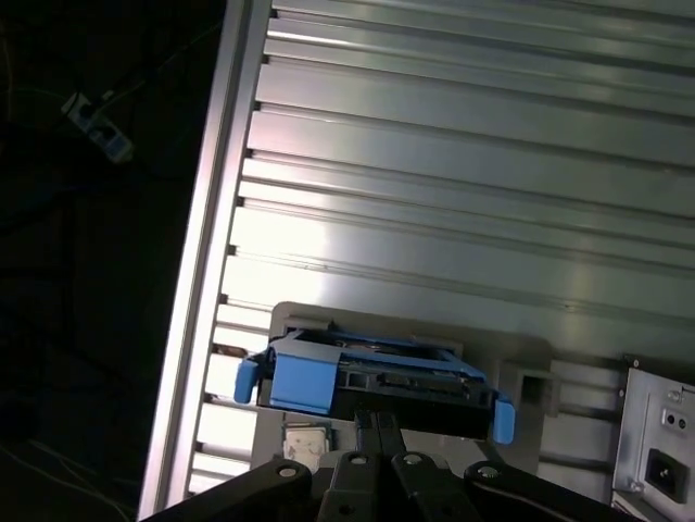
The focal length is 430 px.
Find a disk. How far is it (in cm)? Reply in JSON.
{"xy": [374, 375], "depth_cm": 18.4}
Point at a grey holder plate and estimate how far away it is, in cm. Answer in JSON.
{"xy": [532, 359], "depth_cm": 32.8}
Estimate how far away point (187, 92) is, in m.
1.16
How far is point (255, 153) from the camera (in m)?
0.35
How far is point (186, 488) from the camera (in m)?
0.34
